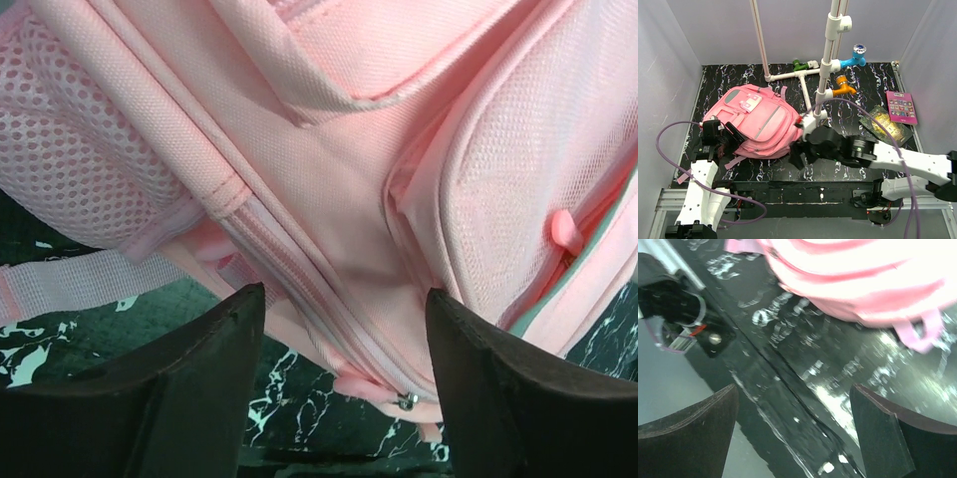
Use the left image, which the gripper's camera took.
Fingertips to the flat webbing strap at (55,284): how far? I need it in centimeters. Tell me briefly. From the end effector fingertips to the flat webbing strap at (55,284) it is 13.5 cm.
